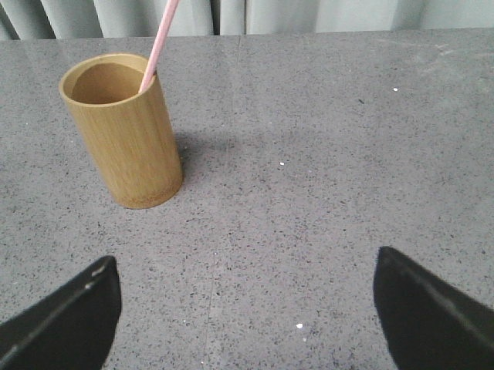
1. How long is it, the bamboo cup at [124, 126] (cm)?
14.6cm
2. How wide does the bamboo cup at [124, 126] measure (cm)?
7.6cm
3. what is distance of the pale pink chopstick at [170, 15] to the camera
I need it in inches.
11.0in
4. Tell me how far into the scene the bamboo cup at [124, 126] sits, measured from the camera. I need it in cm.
30.5cm
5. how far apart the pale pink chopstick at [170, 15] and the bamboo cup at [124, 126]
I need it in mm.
93mm
